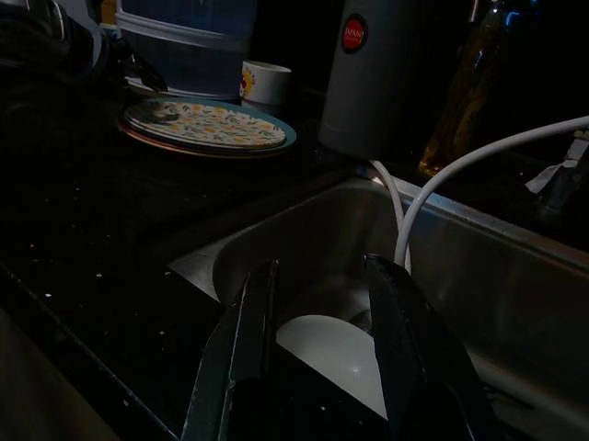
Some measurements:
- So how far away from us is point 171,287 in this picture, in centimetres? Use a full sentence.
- As far as I can tell, point 171,287 is 19.9 centimetres from the camera.
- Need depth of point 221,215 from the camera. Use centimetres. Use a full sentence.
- Point 221,215 has a depth from the camera of 34.4 centimetres.
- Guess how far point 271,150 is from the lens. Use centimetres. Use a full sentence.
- Point 271,150 has a depth from the camera of 43.9 centimetres.
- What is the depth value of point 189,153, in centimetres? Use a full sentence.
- Along the camera's viewing axis, point 189,153 is 38.2 centimetres out.
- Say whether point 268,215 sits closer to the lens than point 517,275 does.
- Yes
